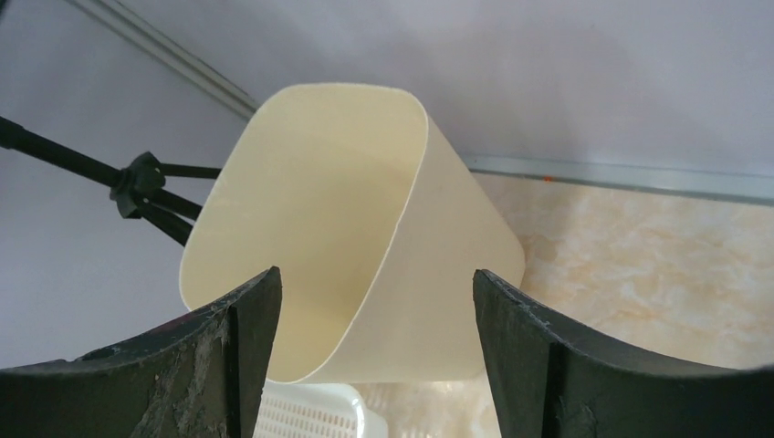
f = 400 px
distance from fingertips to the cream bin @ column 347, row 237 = 29.3 cm.
